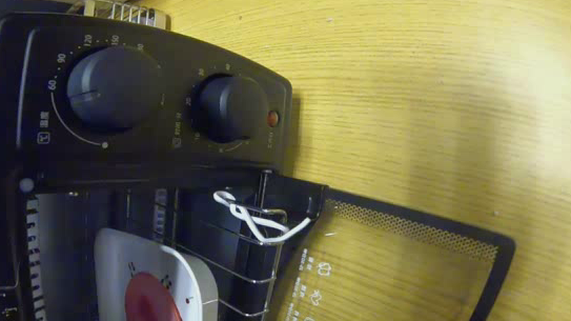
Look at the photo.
**is the spot at x=155, y=319 behind point x=20, y=283 depth-wise
True or false?**
true

**Give me the depth of the toaster oven at x=133, y=187. Report lengths in centimeters.**
13.8 cm

**From where this photo was taken, how far away is point x=198, y=154? Report lengths in centimeters.**
16.3 cm

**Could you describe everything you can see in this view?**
A black toaster oven with two round dials stands on a light wood-grain surface, with its glass door open. Inside are a wire rack and a white dish-like item with a round red thing on it. A looped white piece sits at the edge of the rack.

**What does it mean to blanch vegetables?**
Boil them briefly, then chill in ice water

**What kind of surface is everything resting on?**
A light wood-grain surface

**How far does the camera sit from the lowered door at x=395, y=304? Report lengths in centimeters.**
19.5 cm

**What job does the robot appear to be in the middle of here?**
It seems to be putting something into an appliance or taking it out.

